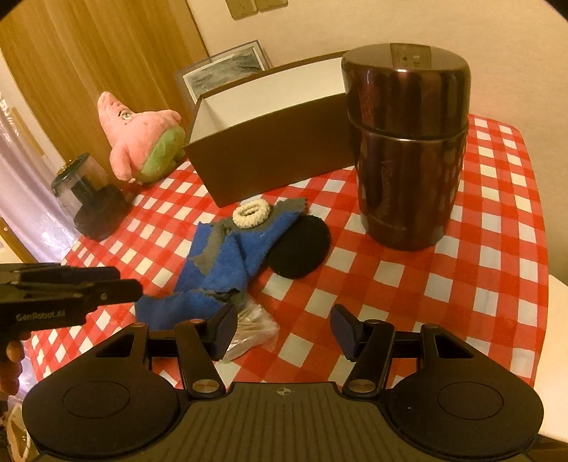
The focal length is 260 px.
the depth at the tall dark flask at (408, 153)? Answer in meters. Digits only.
0.178
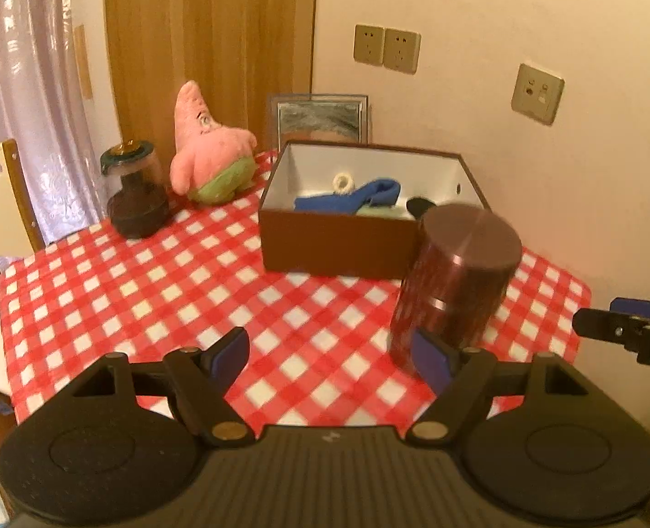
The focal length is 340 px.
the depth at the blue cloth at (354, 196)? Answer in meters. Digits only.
0.554
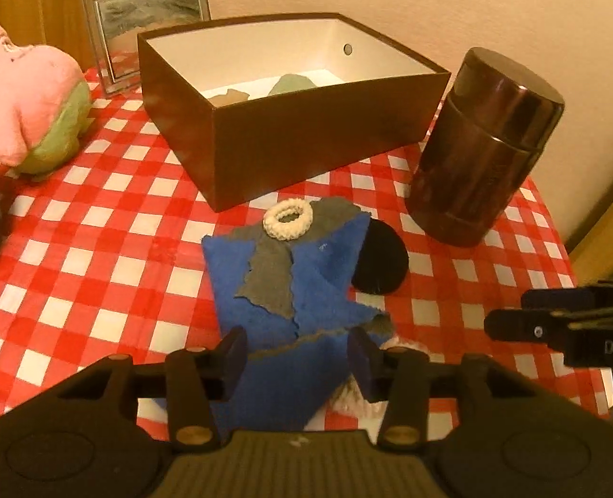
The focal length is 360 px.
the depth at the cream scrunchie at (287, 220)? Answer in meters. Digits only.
0.346
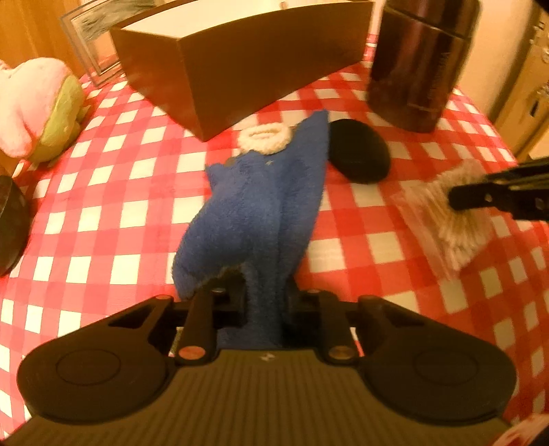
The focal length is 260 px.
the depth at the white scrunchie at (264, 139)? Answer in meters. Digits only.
0.236
